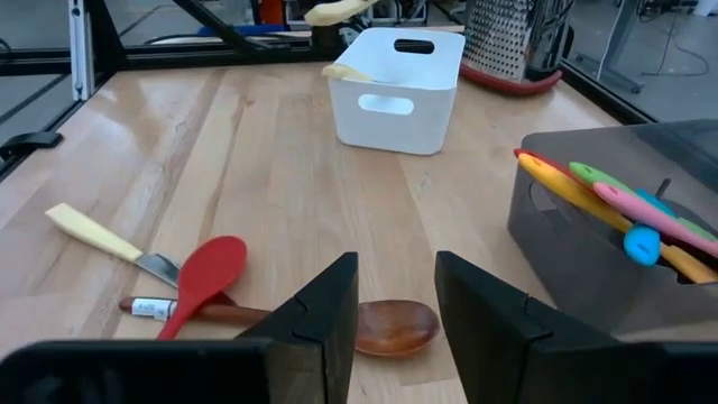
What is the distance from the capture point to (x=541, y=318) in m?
0.07

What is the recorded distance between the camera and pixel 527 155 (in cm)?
21.4

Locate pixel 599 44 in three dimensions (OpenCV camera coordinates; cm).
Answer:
(198.7, -133.1, 299.8)

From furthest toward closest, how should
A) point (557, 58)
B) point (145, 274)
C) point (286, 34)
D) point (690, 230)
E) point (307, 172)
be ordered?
point (286, 34) > point (557, 58) > point (307, 172) > point (145, 274) > point (690, 230)

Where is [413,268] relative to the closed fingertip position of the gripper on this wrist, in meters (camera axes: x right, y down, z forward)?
(0.032, 0.033, 0.183)

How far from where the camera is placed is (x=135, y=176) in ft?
1.25

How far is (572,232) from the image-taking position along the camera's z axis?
231mm

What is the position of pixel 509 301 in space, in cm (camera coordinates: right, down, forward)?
(3.0, 1.9, 7.2)

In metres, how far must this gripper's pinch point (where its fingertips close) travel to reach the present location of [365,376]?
0.15

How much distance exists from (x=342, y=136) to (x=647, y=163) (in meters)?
0.29

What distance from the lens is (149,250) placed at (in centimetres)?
30.7

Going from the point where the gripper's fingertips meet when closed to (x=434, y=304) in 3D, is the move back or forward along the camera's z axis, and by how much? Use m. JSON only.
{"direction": "forward", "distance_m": 0.157}

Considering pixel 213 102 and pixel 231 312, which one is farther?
pixel 213 102

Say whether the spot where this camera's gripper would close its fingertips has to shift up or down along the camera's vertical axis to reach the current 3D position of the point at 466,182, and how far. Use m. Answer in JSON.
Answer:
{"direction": "up", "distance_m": 0.041}

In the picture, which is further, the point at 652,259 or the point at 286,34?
the point at 286,34

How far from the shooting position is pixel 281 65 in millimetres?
625

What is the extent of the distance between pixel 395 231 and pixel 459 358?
0.24m

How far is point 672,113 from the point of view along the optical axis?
85.74 inches

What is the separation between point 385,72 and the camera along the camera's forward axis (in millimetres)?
523

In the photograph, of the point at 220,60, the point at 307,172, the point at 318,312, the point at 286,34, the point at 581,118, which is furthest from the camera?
the point at 286,34

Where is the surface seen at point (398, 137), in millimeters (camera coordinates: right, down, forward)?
(42, -73, 397)

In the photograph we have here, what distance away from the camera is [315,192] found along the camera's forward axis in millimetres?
364

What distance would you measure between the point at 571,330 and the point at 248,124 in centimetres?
46.1

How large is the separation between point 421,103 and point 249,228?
204mm

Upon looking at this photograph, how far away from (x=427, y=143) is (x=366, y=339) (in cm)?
23.5

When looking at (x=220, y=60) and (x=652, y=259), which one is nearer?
(x=652, y=259)

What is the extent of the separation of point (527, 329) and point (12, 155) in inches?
21.96
